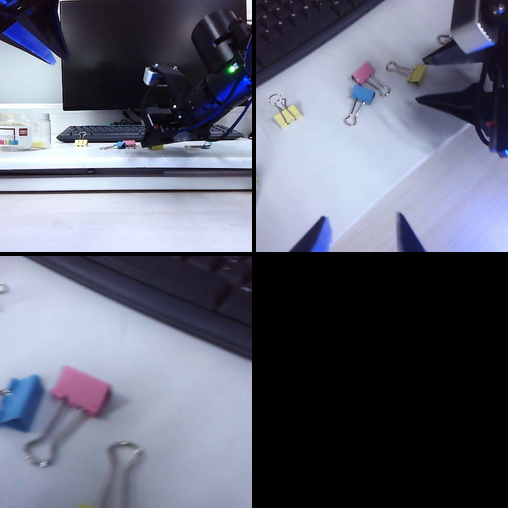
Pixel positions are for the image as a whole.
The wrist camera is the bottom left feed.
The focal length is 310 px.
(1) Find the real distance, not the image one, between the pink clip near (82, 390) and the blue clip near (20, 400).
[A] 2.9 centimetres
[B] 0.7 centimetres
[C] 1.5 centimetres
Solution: A
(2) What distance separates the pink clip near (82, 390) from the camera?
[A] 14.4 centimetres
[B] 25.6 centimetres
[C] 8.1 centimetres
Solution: A
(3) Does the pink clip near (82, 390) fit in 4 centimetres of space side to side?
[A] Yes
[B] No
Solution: A
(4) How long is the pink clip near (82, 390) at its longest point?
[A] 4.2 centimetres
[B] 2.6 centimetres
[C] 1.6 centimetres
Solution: B
